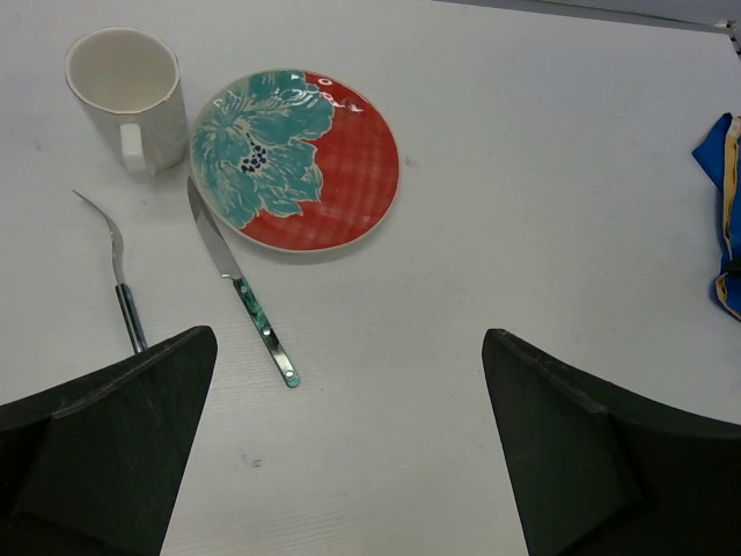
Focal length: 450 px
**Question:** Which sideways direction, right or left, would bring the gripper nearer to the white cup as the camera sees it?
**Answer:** left

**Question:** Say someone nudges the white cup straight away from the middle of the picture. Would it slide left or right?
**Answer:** left

